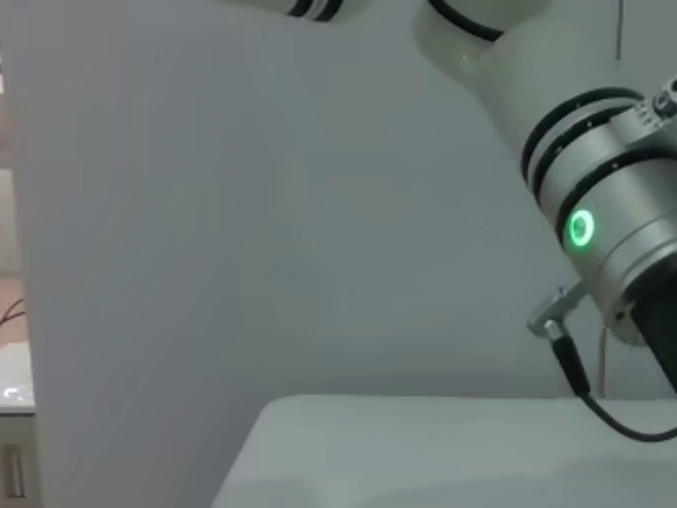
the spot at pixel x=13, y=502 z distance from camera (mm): 2388
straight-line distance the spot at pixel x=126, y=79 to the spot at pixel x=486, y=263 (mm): 257
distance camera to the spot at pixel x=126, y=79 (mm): 818
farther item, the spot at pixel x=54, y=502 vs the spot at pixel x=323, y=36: spot at pixel x=54, y=502
